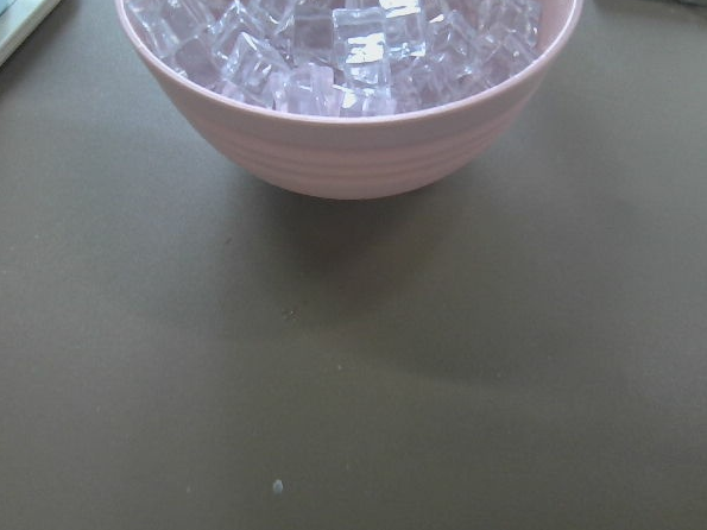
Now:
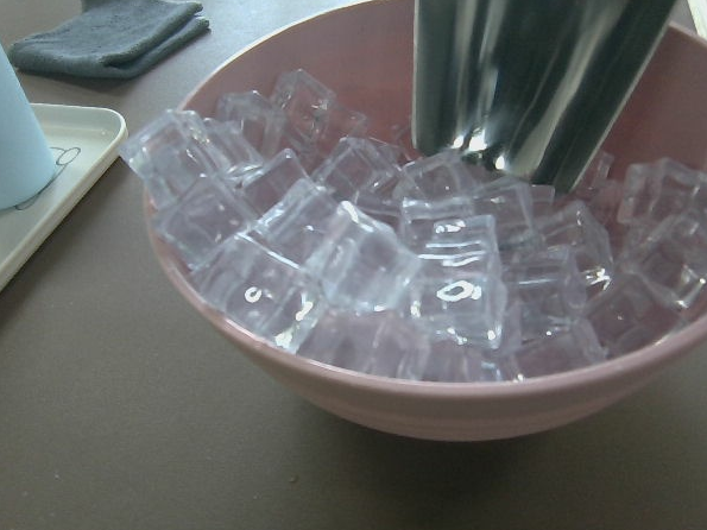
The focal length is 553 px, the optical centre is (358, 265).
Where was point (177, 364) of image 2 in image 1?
[132, 162]
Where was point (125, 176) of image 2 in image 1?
[76, 10]
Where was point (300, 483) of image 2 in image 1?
[231, 243]
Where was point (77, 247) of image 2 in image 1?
[37, 68]
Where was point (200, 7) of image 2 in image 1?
out of view
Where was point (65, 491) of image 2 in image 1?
[46, 246]
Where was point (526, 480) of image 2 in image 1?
[394, 244]
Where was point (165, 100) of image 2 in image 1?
out of view
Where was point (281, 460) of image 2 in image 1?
[217, 229]
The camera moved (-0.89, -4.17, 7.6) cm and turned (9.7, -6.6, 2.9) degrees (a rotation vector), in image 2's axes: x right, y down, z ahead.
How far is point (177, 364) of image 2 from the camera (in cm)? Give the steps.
In image 1: (132, 162)
Lens distortion: small
Without the rotation = (132, 162) rotated by (-9.7, 6.6, -2.9) degrees = (204, 268)
Parallax in y = 268 − 364 = -96 px
Pixels from centre = 268 − 265 = 3 px
Depth = (focal length × move down − pixels from centre × move ahead) ÷ parallax = (553 × (-4.17) − 3 × 7.6) ÷ (-96) = (-2306.01 − 22.8) ÷ (-96) = -2328.81 ÷ (-96) = 24.3 cm
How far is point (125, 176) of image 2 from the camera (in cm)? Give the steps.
In image 1: (76, 10)
Lens distortion: small
Without the rotation = (76, 10) rotated by (-9.7, 6.6, -2.9) degrees = (156, 137)
Parallax in y = 137 − 176 = -39 px
Pixels from centre = 137 − 265 = -128 px
Depth = (focal length × move down − pixels from centre × move ahead) ÷ parallax = (553 × (-4.17) − (-128) × 7.6) ÷ (-39) = (-2306.01 − (-972.8)) ÷ (-39) = -1333.21 ÷ (-39) = 34.2 cm
